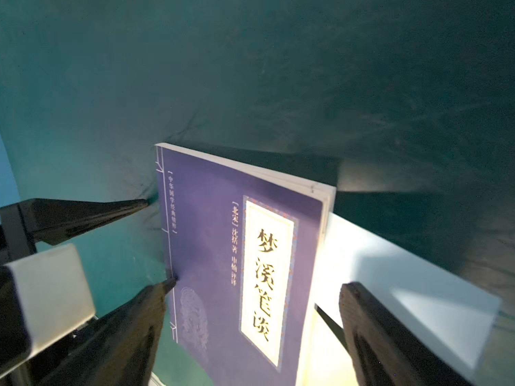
Lateral offset, tool tip to the book at (245, 216) in cm? 0.1 centimetres to the left
teleop check: sideways distance from claw to the dark blue cover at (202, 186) in cm? 3.0 centimetres to the left
In the wrist camera image, does the gripper need to move up or down to point straight at the dark blue cover? up
Report the distance the dark blue cover lies ahead of the fingertips along the gripper's heading. Report lengths in cm. 6.9 centimetres
Could you estimate how far the book at (245, 216) is from the camera in cm? 13.5 centimetres
